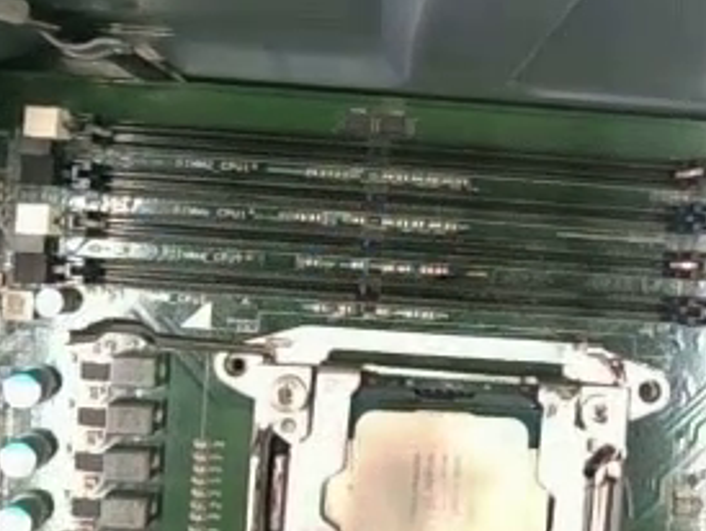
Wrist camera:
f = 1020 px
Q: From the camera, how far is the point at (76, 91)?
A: 23.7 centimetres
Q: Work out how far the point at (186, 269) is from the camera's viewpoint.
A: 23.5 centimetres
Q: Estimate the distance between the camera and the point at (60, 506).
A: 23.7 centimetres
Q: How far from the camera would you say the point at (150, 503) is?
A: 23.3 centimetres
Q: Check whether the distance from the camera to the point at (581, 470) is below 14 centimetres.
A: No
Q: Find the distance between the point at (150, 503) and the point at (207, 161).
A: 7.8 centimetres
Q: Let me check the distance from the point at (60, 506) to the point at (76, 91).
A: 9.5 centimetres
